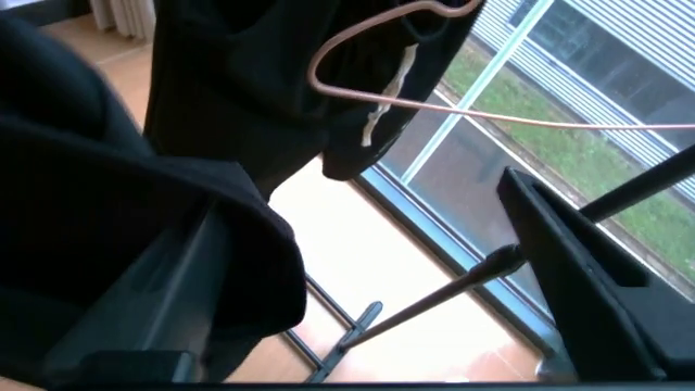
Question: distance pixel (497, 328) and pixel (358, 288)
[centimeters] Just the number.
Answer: 53.8

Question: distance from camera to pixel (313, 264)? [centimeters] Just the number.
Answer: 118.0

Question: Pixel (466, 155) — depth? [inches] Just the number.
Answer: 45.0

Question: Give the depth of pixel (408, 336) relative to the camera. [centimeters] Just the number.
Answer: 116.3

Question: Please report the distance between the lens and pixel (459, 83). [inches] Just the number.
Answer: 39.1

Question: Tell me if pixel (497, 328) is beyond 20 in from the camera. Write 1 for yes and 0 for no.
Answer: 1

